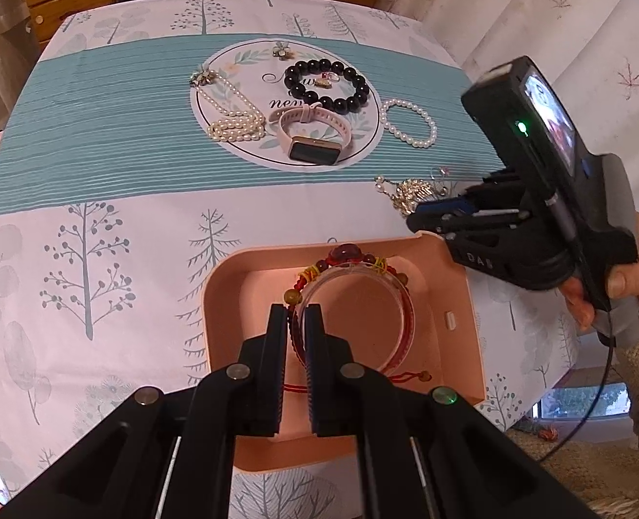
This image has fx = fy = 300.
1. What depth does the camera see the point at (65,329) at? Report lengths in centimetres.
15.5
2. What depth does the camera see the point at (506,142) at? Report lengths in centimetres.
11.4
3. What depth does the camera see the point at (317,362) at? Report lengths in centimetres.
9.0
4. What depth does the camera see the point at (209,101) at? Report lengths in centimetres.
24.2
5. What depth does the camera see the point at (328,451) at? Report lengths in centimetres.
15.8
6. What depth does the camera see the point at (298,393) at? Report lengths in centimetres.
19.4
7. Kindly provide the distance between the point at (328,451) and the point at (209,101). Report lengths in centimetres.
30.2
